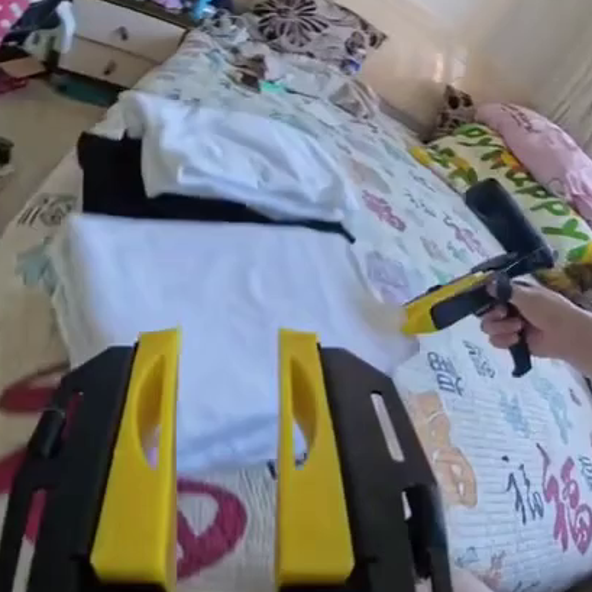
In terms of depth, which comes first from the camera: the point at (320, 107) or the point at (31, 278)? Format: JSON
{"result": "point at (31, 278)"}

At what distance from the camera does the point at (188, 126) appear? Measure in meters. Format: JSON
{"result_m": 0.402}

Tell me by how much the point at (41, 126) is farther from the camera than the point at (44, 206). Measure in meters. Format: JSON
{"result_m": 0.924}

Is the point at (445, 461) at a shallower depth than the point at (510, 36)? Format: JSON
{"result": true}

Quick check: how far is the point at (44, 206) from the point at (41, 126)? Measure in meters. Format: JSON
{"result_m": 1.298}

